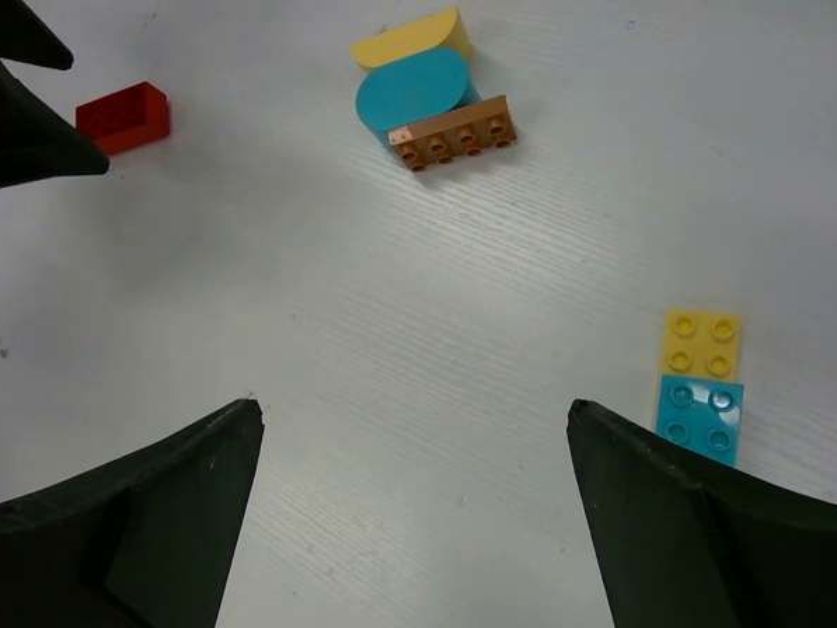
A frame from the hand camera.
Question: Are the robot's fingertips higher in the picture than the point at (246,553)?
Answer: yes

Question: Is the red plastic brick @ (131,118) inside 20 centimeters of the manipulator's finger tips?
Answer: no

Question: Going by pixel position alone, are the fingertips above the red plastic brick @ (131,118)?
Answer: no

